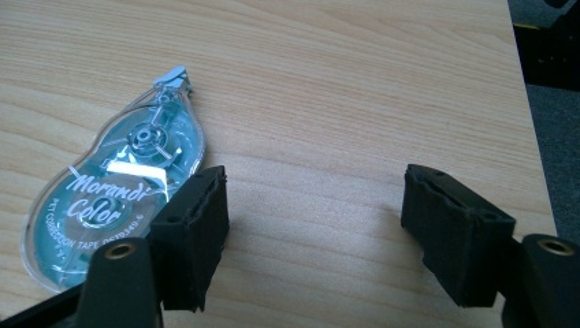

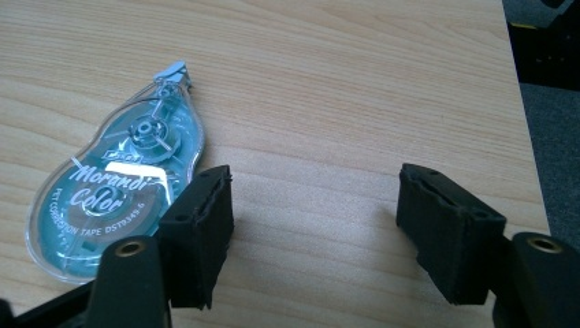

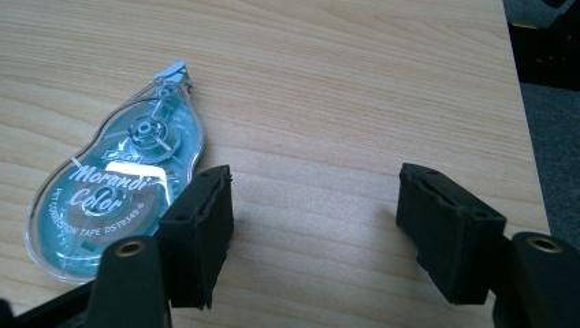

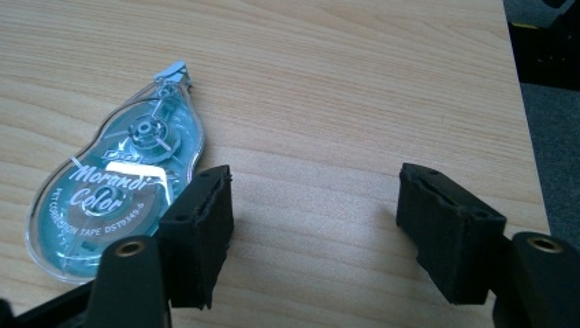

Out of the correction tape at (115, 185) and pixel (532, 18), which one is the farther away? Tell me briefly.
Pixel (532, 18), I'd say.

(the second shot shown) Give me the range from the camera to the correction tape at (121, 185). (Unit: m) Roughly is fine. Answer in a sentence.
That's 0.10 m.

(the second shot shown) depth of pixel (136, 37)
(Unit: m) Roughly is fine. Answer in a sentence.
The depth is 0.16 m.

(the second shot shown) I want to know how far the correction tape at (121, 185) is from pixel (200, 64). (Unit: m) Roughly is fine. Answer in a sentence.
The distance is about 0.08 m.

